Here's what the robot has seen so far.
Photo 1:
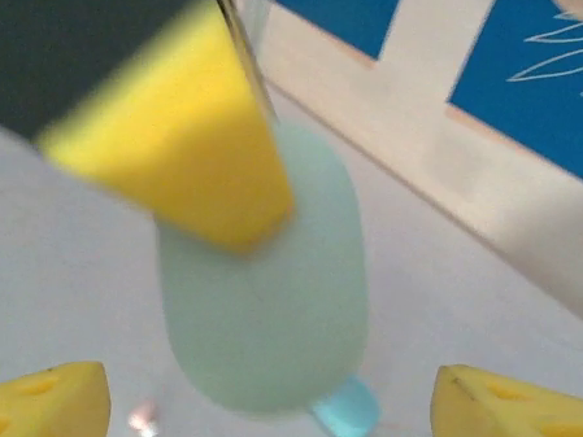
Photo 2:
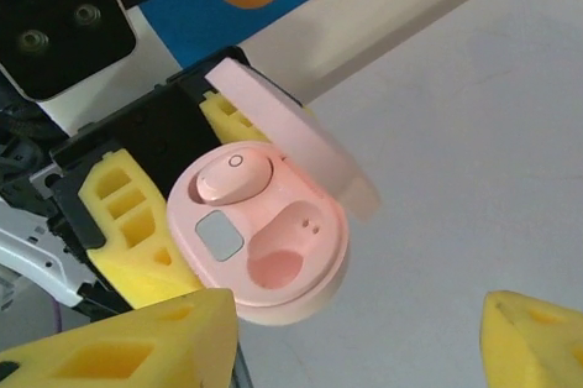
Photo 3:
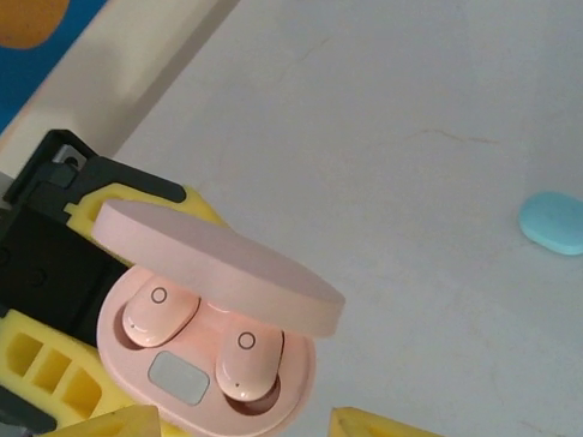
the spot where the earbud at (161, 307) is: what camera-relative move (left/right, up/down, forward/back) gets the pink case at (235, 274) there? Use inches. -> left: 0.7, down: 0.4, forward: 1.2
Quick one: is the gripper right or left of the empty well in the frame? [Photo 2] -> right
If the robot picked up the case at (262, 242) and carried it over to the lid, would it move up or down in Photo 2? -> up
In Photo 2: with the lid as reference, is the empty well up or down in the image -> down
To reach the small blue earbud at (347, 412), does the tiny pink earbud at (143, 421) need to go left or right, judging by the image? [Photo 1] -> right
